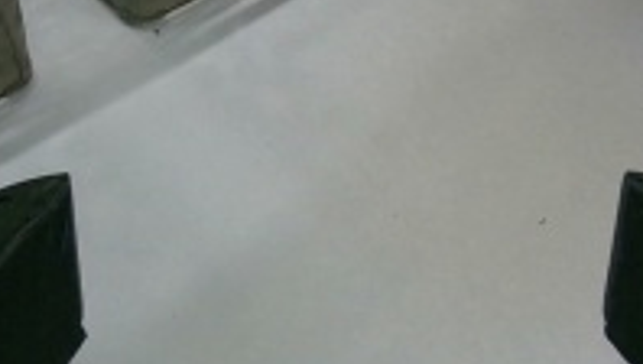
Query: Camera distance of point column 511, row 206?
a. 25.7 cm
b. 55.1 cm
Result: a
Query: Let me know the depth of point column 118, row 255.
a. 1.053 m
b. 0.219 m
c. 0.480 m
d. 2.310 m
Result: b
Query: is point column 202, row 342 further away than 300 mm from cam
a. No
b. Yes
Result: a
